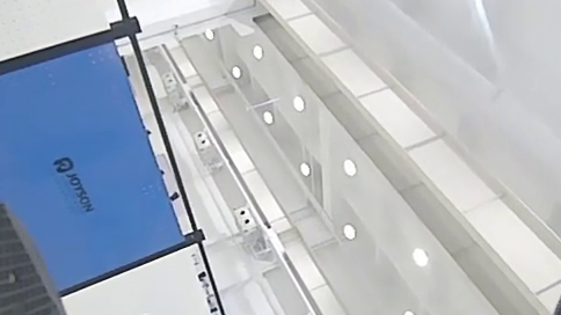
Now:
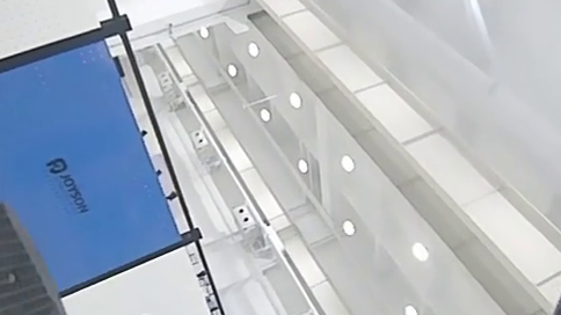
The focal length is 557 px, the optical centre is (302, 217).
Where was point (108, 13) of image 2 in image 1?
[117, 14]
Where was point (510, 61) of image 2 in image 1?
[514, 69]
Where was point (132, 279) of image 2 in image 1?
[134, 279]
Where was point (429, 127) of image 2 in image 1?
[432, 133]
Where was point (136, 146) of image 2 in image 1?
[141, 145]
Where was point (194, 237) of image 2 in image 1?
[196, 238]
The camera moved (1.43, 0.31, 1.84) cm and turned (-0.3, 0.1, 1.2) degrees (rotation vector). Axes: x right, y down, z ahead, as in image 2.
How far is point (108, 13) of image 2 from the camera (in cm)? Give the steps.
Same point in image 1: (117, 14)
Lens distortion: small
Without the rotation = (117, 14) rotated by (0.3, -0.1, -1.2) degrees = (111, 15)
Parallax in x = 111 − 108 = 3 px, too small to triangulate
Depth ≈ 238.9 cm
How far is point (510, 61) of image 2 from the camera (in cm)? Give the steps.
Same point in image 1: (514, 69)
Lens distortion: small
Without the rotation = (514, 69) rotated by (0.3, -0.1, -1.2) degrees = (510, 62)
Parallax in y = 62 − 61 = 1 px, too small to triangulate
Depth ≈ 768.7 cm
